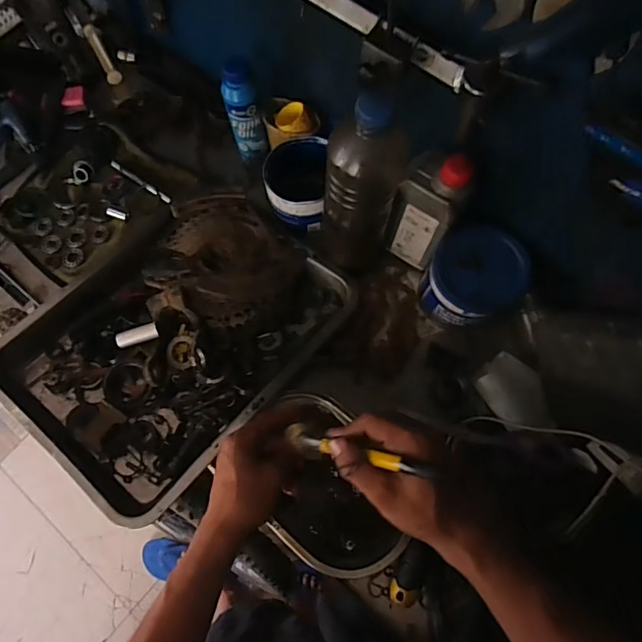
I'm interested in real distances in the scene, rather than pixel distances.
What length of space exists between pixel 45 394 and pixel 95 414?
0.08 meters

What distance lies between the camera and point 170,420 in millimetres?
558

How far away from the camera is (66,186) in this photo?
69.6cm

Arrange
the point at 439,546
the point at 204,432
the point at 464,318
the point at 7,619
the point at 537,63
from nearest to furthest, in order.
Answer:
the point at 439,546 → the point at 537,63 → the point at 204,432 → the point at 464,318 → the point at 7,619

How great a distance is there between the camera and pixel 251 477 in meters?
0.43

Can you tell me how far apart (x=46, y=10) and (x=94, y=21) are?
0.45m

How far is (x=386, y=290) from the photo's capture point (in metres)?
0.66

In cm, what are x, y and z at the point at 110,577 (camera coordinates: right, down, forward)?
(-57.8, 70.8, 122.9)

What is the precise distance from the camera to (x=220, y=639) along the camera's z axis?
68.6 cm

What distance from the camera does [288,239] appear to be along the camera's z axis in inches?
25.80

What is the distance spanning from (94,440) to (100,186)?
0.39 metres

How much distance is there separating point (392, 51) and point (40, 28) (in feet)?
1.07

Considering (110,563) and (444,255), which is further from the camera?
(110,563)

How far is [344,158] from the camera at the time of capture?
0.46 meters

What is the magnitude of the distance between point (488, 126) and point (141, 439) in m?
0.49

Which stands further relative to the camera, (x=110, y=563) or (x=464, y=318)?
(x=110, y=563)

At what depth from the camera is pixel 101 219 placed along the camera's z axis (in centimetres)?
68.9

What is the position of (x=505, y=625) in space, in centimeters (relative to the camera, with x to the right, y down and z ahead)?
(14.6, 24.2, 37.8)

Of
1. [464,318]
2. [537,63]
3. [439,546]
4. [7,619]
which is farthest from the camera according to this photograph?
[7,619]

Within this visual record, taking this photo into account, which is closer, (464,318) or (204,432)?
(204,432)

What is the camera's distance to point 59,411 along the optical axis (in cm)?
55.4

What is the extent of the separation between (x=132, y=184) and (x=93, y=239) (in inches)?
4.00

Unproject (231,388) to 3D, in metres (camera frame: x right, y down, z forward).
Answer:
(-0.106, 0.081, 0.562)
